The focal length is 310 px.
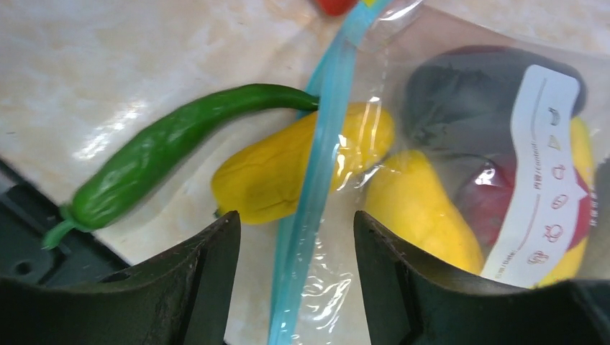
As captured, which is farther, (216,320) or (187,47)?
(187,47)

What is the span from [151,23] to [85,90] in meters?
0.059

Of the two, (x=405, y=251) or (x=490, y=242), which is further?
(x=490, y=242)

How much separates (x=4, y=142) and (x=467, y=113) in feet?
0.883

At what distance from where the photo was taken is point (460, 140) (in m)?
0.185

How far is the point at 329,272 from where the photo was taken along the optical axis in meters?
0.211

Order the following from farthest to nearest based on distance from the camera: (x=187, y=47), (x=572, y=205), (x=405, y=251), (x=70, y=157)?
1. (x=187, y=47)
2. (x=70, y=157)
3. (x=572, y=205)
4. (x=405, y=251)

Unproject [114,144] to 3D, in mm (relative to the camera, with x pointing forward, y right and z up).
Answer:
(187, -116, 18)

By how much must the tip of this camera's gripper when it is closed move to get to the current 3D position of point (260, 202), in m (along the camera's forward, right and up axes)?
(0.016, -0.019, 0.006)

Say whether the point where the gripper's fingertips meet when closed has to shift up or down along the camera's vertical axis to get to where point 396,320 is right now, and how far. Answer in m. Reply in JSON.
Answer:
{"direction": "down", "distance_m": 0.020}

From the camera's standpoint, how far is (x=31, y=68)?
0.181 meters

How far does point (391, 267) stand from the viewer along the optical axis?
0.090 meters

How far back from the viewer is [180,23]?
0.205 meters

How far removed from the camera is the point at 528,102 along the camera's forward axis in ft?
0.562

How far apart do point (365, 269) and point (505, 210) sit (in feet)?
0.284

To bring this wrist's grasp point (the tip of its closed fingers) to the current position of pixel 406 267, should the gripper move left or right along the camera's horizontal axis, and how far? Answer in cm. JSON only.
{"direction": "right", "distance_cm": 3.1}

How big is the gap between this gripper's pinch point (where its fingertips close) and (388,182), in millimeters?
72

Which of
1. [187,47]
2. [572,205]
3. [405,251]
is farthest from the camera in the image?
[187,47]

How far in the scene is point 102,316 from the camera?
4.8cm

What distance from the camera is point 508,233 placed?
15.9 cm

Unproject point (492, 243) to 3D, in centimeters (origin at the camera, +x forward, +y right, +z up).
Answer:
(16.2, 9.8, -3.6)

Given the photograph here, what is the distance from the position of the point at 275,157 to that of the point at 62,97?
13.6 centimetres

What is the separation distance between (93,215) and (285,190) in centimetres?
9.9

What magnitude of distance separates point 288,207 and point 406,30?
0.578 ft

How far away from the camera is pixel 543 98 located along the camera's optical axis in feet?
0.560

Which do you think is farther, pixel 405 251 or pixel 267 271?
pixel 267 271

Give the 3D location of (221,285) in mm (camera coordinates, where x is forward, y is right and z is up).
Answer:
(114, -31, -41)
